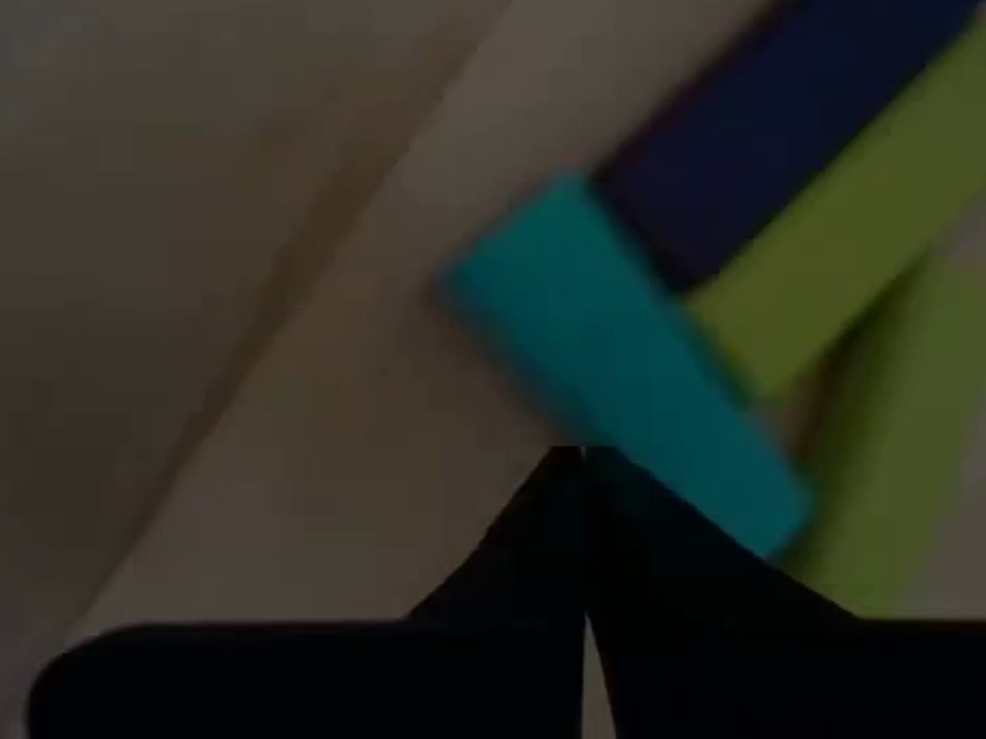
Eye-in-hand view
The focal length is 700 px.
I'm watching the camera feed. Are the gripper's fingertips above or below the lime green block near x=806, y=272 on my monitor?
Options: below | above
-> below
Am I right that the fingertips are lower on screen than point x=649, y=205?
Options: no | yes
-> yes
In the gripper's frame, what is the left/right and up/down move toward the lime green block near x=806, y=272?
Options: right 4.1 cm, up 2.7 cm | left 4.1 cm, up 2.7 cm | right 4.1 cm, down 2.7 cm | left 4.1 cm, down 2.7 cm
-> right 4.1 cm, up 2.7 cm
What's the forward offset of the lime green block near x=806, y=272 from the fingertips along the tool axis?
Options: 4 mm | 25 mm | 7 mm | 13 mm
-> 25 mm
